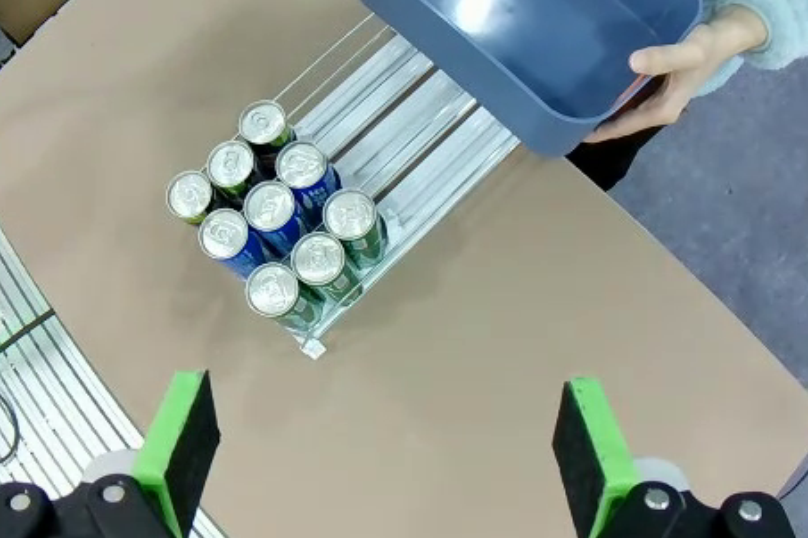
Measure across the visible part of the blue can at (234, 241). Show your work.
Real size ≈ 4.6 cm
Endpoints: (215, 257), (251, 228)
Size in pixels = √((251 - 215)² + (257 - 228)²) = 46 px
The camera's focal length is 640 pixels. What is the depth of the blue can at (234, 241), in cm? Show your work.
Depth = focal length × real size / size in pixels = 640 × 4.6 / 46 = 64.0 cm
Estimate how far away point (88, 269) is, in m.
0.78
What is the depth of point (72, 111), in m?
0.85
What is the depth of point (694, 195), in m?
1.65
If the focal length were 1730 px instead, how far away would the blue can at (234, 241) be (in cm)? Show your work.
Depth = focal length × real size / size in pixels = 1730 × 4.6 / 46 = 173.0 cm
